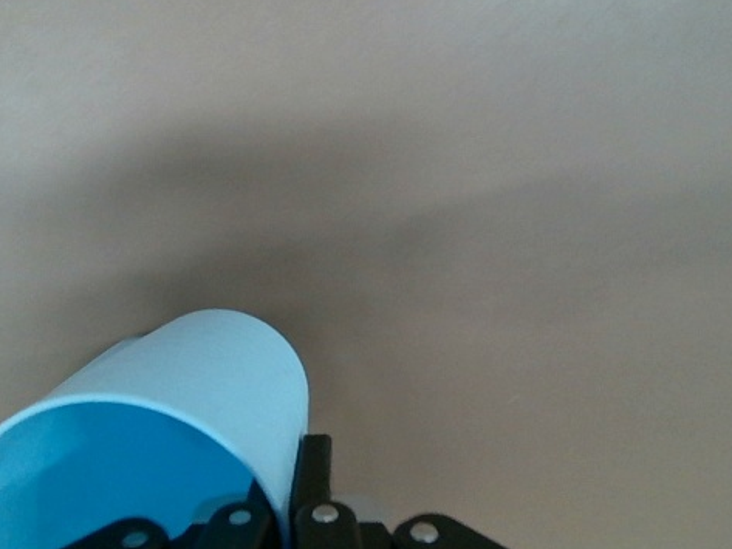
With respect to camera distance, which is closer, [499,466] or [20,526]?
[20,526]

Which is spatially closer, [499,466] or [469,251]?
[469,251]

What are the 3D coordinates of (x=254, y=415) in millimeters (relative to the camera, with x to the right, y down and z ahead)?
(-26, 33, 141)

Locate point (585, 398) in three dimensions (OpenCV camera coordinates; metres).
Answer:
(0.122, 0.069, 0.342)

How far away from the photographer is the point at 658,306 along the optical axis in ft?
1.070

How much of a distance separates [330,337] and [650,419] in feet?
0.616

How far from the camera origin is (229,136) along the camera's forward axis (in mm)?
294

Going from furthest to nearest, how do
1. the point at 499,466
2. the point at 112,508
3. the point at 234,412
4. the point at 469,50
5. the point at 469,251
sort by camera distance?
the point at 499,466 > the point at 469,251 > the point at 469,50 > the point at 112,508 > the point at 234,412

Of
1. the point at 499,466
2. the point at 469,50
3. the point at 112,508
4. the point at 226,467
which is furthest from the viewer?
the point at 499,466

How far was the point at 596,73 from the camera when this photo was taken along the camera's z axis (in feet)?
0.956

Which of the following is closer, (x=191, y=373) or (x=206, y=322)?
(x=191, y=373)

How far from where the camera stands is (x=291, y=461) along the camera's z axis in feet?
0.485

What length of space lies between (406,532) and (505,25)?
24.7 cm

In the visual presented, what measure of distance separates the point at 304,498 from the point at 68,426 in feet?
0.265

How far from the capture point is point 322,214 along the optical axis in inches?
11.96

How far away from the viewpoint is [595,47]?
288 mm

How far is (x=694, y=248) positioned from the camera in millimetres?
317

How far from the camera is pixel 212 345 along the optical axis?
162 millimetres

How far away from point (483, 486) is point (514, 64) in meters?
0.241

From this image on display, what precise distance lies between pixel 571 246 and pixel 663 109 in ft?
0.263

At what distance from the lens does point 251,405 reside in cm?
14.3

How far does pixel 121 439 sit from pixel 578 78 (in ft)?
0.839

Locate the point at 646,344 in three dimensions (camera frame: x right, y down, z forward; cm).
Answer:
(15.1, 3.7, 33.2)
